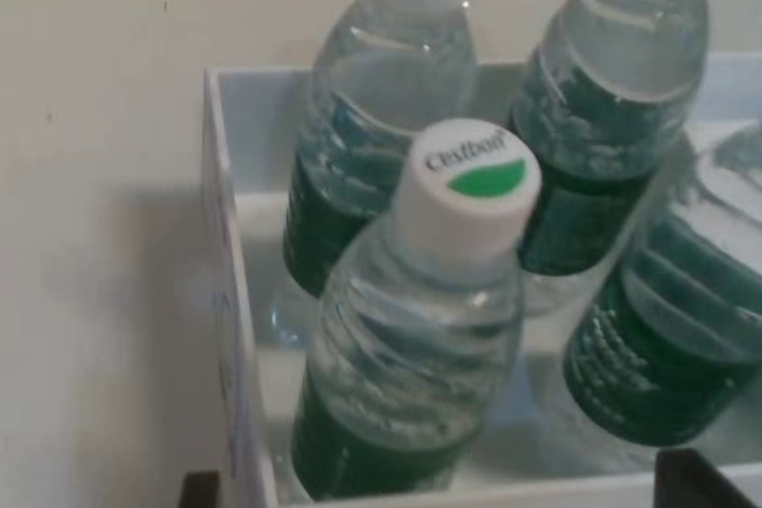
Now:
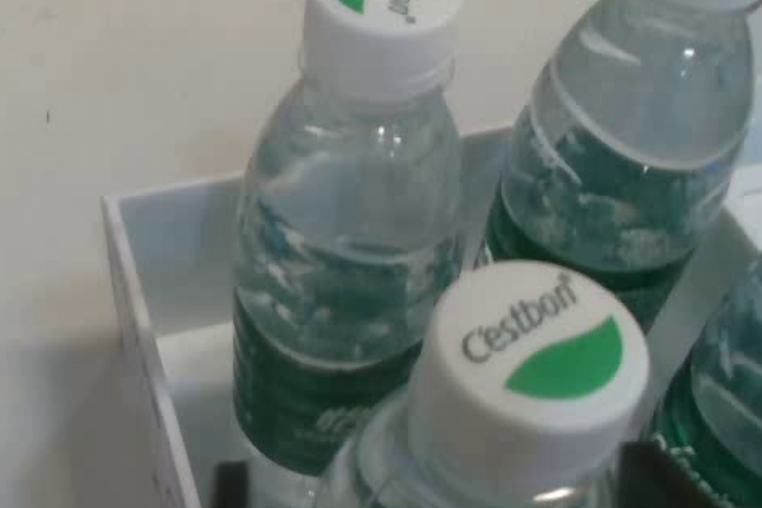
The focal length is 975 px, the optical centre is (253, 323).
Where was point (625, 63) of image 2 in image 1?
[611, 16]
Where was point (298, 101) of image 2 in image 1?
[360, 8]
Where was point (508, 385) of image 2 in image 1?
[448, 185]
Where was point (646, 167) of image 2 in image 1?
[618, 98]
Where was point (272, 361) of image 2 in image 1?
[316, 205]
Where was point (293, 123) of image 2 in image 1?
[355, 25]
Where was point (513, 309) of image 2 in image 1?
[463, 145]
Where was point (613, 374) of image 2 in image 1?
[514, 188]
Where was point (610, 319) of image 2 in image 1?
[521, 159]
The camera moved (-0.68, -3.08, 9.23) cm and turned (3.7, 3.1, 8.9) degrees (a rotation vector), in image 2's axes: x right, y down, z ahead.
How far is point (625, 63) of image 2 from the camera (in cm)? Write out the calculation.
Same point in image 1: (611, 16)
Lens distortion: small
With the camera's turn undone = (611, 16) rotated by (-3.7, -3.1, -8.9) degrees = (501, 43)
Shift in x = 501 − 625 = -124 px
Pixels from centre = 501 − 253 = 248 px
Depth = (focal length × move right − pixels from centre × move ahead) / shift = (975 × (-0.68) − 248 × 9.23) / (-124) = (-663 − 2289.04) / (-124) = -2952.04 / (-124) = 23.8 cm
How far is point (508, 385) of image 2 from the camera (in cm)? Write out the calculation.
Same point in image 1: (448, 185)
Lens distortion: small
With the camera's turn undone = (448, 185) rotated by (-3.7, -3.1, -8.9) degrees = (374, 226)
Shift in y = 226 − 385 = -159 px
Pixels from centre = 226 − 323 = -97 px
Depth = (focal length × move down − pixels from centre × move ahead) / shift = (975 × (-3.08) − (-97) × 9.23) / (-159) = (-3003 − (-895.31)) / (-159) = -2107.69 / (-159) = 13.3 cm
